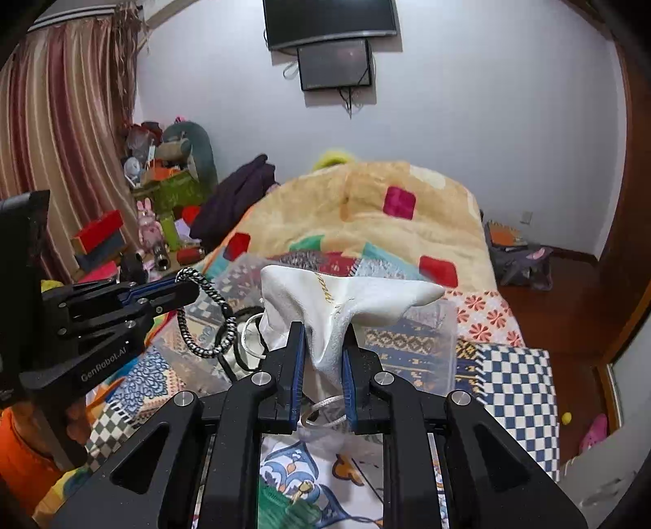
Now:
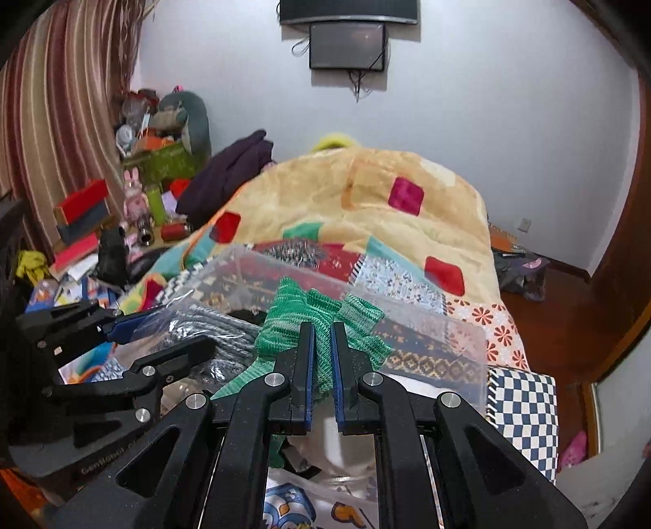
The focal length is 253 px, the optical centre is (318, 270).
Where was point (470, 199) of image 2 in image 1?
[461, 198]
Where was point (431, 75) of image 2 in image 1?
[417, 82]
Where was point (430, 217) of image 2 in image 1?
[422, 219]
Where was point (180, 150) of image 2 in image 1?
[187, 179]
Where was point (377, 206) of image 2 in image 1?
[372, 214]
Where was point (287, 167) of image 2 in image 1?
[289, 187]
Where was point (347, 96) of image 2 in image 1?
[340, 113]
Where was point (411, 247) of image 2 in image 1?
[405, 248]
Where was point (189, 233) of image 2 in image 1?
[203, 255]
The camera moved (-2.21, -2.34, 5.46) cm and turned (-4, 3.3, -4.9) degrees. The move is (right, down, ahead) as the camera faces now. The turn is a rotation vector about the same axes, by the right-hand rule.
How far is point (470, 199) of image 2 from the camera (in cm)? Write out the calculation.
Same point in image 1: (461, 198)
Lens distortion: too large to triangulate
Estimated depth ~ 59.6 cm
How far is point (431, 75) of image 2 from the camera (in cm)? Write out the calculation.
Same point in image 1: (417, 82)
Lens distortion: too large to triangulate
Estimated depth ~ 90.6 cm
